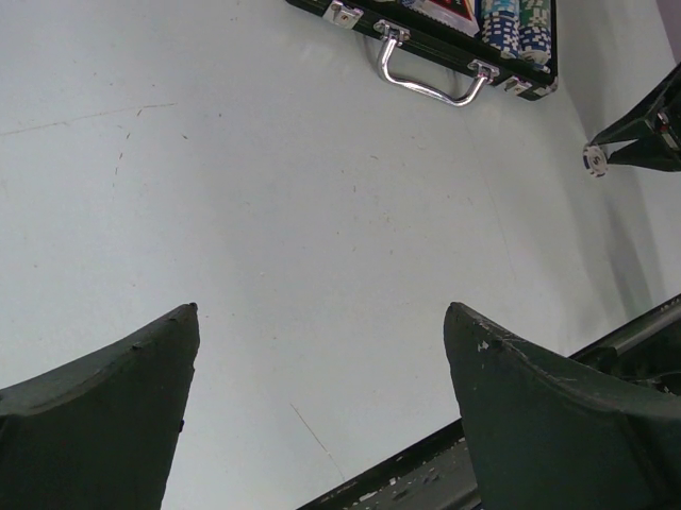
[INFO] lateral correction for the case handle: Right
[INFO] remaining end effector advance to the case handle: 12.5 in
